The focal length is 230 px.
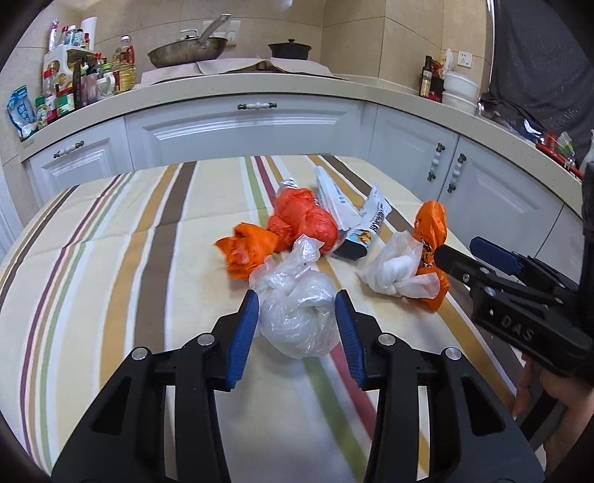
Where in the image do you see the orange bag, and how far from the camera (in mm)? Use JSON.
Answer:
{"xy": [432, 227], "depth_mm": 176}

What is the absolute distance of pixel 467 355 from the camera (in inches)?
5.36

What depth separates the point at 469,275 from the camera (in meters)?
0.11

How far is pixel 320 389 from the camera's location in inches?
4.88

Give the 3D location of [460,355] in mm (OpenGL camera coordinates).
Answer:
(59, -42, -60)

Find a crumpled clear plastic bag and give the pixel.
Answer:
[297,316]

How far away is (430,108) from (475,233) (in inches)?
14.33

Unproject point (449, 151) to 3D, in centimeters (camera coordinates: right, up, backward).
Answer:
(41.5, 24.5, -49.7)

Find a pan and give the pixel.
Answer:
(185, 52)

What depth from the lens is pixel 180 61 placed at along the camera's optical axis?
0.53 m

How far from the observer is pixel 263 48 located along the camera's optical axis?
0.86m

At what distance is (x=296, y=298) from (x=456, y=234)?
62.5 cm

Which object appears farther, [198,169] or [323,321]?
[198,169]

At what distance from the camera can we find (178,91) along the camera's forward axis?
0.45 meters

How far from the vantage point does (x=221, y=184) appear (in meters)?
0.33

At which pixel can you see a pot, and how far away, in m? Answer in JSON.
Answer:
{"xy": [289, 48], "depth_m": 0.693}

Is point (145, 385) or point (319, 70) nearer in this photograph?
point (145, 385)

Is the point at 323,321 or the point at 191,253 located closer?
the point at 323,321

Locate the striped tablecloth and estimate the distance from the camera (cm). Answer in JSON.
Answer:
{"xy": [111, 260], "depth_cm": 18.8}

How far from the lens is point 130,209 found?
26.4 cm

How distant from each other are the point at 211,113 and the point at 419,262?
631 millimetres

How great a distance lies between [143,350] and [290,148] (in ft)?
2.46

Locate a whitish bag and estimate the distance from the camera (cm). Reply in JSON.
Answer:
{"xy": [393, 275], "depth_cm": 16.9}
